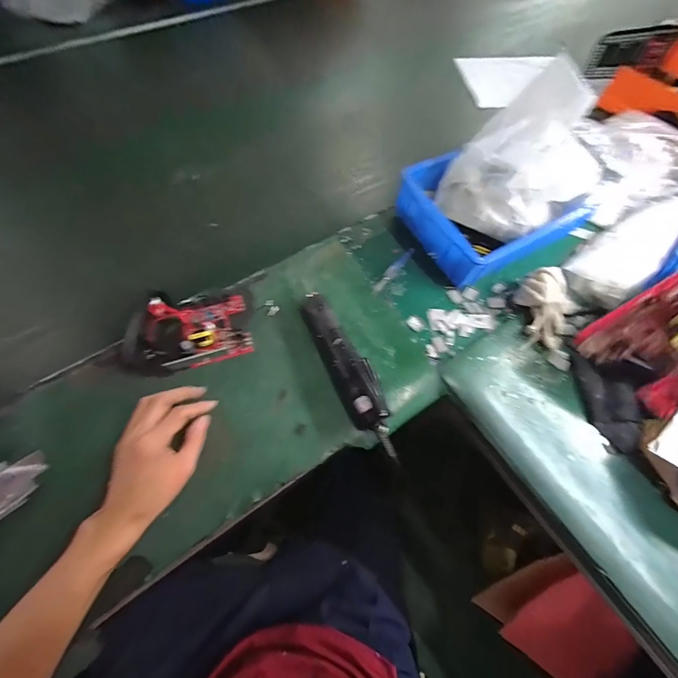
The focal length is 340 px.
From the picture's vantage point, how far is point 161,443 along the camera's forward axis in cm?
34.7

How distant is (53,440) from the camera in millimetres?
392

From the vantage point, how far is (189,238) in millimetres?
904

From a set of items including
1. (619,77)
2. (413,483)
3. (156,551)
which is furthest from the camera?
(413,483)

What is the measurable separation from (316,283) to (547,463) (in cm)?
39.5

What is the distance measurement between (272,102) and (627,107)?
0.84 meters

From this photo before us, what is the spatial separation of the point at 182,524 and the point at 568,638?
0.89 metres

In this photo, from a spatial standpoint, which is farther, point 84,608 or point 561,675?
point 561,675

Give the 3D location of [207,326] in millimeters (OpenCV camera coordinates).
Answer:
(-183, -18, 470)

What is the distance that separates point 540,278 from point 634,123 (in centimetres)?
49.2

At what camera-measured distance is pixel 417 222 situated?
531 millimetres

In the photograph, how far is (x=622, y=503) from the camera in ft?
1.38

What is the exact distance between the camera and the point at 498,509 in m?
0.97

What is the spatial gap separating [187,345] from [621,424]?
0.58 m

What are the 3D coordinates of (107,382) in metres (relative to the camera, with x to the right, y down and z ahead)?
(-0.294, 0.055, 0.429)

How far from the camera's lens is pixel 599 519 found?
403mm

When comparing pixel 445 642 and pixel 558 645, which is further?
pixel 445 642

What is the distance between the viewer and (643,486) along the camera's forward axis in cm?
42.0

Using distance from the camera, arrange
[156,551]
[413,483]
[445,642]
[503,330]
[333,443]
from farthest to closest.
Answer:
1. [413,483]
2. [445,642]
3. [503,330]
4. [333,443]
5. [156,551]

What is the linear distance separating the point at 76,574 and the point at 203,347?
25.5cm

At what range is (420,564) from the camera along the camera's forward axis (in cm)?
106.8

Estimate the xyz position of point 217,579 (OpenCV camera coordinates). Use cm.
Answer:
(-17.4, 34.5, 48.4)

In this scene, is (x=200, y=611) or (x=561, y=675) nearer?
(x=200, y=611)
